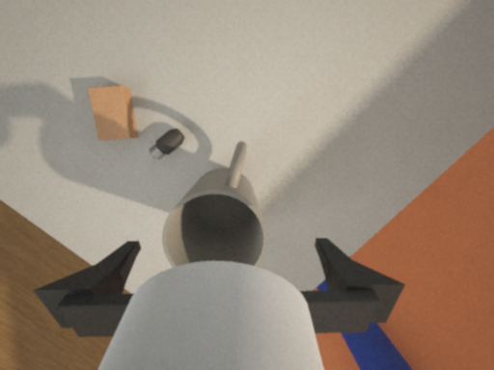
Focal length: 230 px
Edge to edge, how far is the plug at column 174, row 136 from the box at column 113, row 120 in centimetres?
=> 2
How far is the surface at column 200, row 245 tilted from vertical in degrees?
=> 0
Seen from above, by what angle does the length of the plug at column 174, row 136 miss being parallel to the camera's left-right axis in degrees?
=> 37
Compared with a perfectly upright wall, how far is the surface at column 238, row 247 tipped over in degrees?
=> 0
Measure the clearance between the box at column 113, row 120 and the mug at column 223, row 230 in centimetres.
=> 8
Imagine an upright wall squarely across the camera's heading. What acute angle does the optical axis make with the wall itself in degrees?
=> 12
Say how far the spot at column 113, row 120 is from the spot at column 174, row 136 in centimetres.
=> 6
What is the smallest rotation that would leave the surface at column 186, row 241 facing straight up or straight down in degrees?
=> 90
